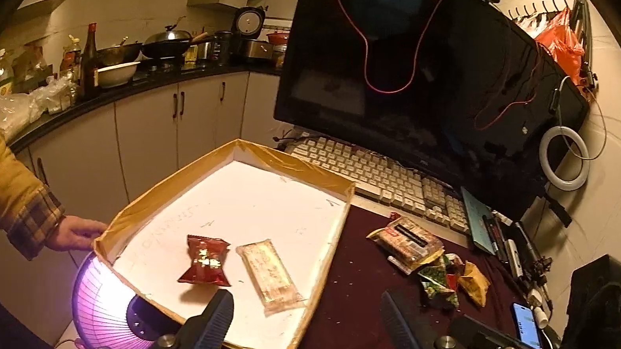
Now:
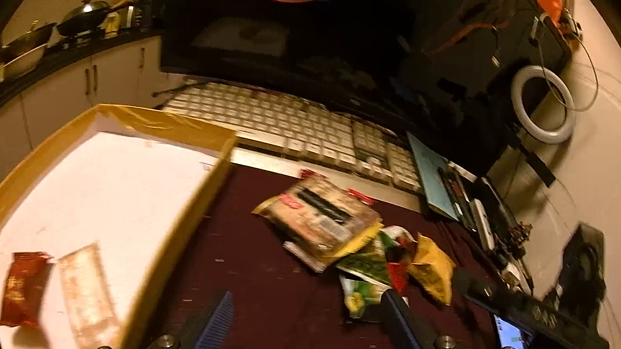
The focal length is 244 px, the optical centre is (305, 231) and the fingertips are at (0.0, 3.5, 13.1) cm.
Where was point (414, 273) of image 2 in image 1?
[462, 283]
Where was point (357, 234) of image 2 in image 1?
[431, 253]
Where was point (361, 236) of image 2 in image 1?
[433, 254]
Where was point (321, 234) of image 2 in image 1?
[411, 251]
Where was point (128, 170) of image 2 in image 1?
[273, 196]
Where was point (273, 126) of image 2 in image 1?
[370, 178]
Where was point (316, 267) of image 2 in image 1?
[407, 272]
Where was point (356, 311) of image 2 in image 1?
[430, 298]
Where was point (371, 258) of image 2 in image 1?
[437, 269]
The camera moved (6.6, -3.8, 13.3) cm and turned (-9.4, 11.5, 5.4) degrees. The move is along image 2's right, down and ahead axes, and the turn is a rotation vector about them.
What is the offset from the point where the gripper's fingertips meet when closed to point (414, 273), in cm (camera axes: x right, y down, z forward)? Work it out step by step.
Match in image 1: (462, 283)
Lens distortion: too large to triangulate
Depth ≈ 22.9 cm
Right of the camera ≈ 11.1 cm
Down from the camera ≈ 4.2 cm
Offset = (right, down, depth) - fingertips = (11.1, 4.2, 22.9) - (0.0, 3.5, 13.1) = (11.1, 0.7, 9.8) cm
Between the fingers? no
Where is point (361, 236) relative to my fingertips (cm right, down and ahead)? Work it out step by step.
Match in image 1: (433, 254)
Lens distortion: too large to triangulate
Depth ≈ 20.5 cm
Right of the camera = (x - centre x) * depth / focal length = (361 - 305) * 20.5 / 244 = 4.7 cm
Down from the camera = (y - centre y) * depth / focal length = (236 - 231) * 20.5 / 244 = 0.4 cm
Offset = (right, down, depth) - fingertips = (4.7, 0.4, 20.5) - (0.0, 3.5, 13.1) = (4.7, -3.1, 7.4) cm
Between the fingers? no
